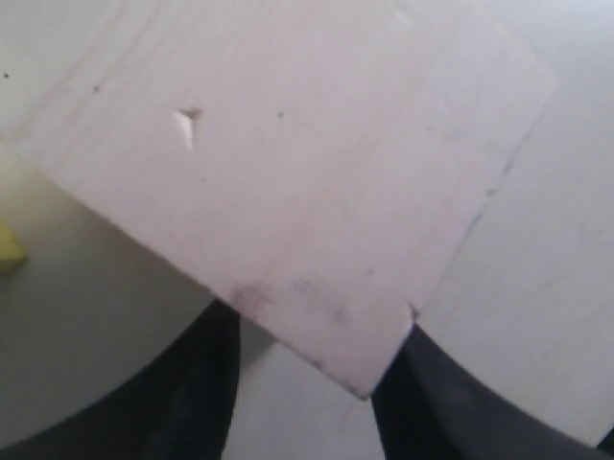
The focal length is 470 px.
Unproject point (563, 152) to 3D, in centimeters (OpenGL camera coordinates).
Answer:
(10.5, 2.3, -19.4)

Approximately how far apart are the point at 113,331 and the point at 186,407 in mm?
94

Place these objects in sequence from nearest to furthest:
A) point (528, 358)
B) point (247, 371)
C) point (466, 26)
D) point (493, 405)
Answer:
1. point (493, 405)
2. point (466, 26)
3. point (247, 371)
4. point (528, 358)

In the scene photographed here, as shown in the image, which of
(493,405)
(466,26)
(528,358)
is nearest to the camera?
(493,405)

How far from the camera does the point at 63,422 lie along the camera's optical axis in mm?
66

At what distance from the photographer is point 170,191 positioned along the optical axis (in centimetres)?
8.4

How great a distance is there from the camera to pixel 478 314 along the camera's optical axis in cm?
18.1

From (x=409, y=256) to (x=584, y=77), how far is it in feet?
0.517

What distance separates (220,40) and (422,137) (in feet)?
0.141

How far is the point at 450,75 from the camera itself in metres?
0.096

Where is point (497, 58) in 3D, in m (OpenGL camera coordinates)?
(0.040, 0.031, -0.099)

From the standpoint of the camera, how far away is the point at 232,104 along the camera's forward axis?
3.42 inches

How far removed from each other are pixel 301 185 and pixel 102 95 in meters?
0.038

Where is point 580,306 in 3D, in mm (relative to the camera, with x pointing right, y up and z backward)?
(110, -39, -190)

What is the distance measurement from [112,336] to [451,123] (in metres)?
0.123

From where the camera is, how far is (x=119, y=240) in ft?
0.511

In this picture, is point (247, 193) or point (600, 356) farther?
point (600, 356)

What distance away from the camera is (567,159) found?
194mm

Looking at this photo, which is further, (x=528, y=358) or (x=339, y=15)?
(x=528, y=358)

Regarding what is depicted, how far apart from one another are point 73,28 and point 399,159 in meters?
0.126

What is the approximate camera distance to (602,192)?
19.6 centimetres

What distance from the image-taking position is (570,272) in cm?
19.0

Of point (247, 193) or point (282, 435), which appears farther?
point (282, 435)
